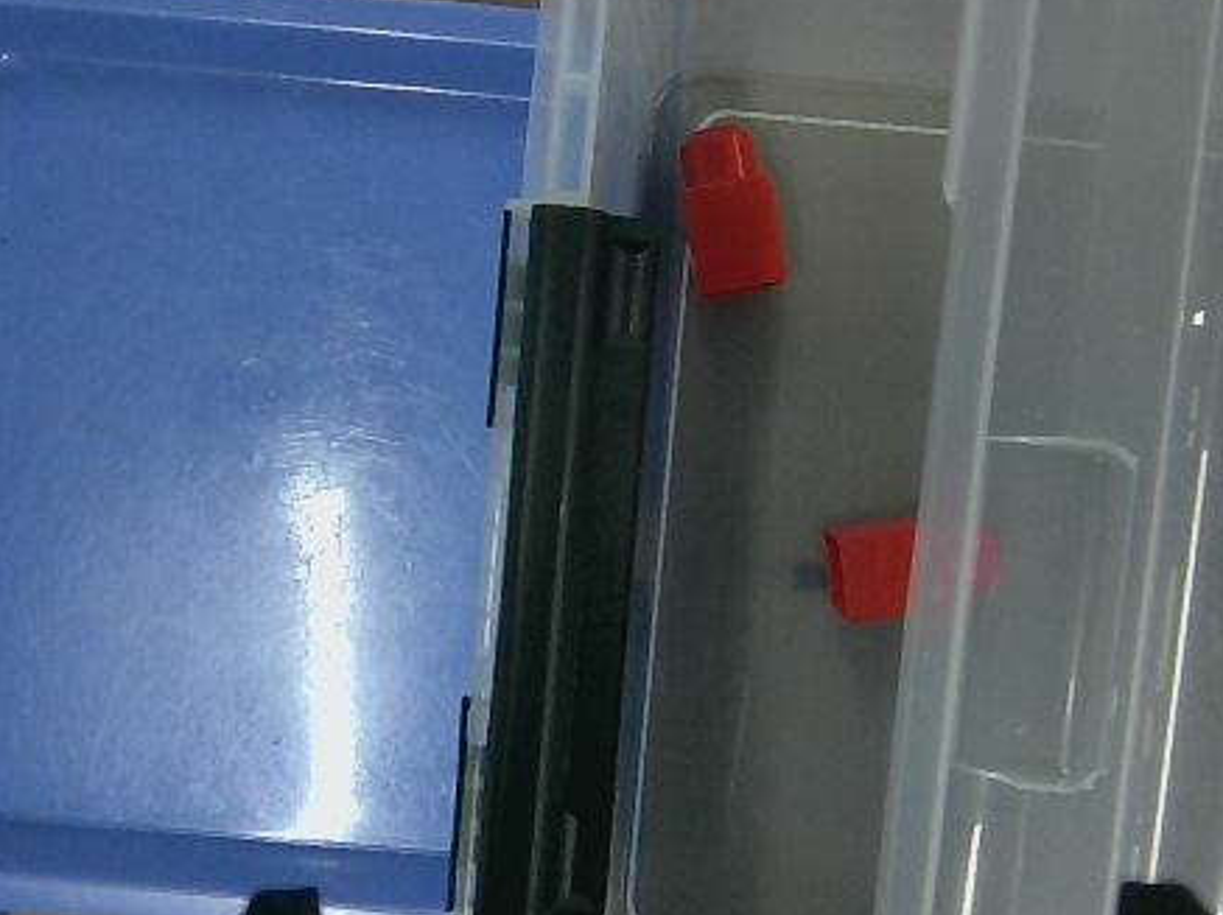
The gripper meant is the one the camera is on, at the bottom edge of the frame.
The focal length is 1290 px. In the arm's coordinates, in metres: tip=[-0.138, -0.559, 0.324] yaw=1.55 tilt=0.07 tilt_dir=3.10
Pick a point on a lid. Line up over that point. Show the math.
Lid: at (166, 505)
Where the gripper would land: (659, 556)
Gap right in the image ≈ -0.182 m
Gap up in the image ≈ 0.021 m
Image right, in the arm's axes = (cos(yaw), sin(yaw)) = (cos(1.55), sin(1.55)) = (0.021, 1.000)
Image up, in the arm's axes = (-sin(yaw), cos(yaw)) = (-1.000, 0.021)
Move = gap right × image right + gap up × image up = -0.182 × (0.021, 1.000) + 0.021 × (-1.000, 0.021) = (-0.025, -0.182) m
Goal = tip + move = (-0.138, -0.559) + (-0.025, -0.182) = (-0.163, -0.741) m
Distance to move = √((-0.025)² + (-0.182)²) = 0.184 m
Lined up before the move (within 0.02 m)? 0.184 ≥ 0.02, so no
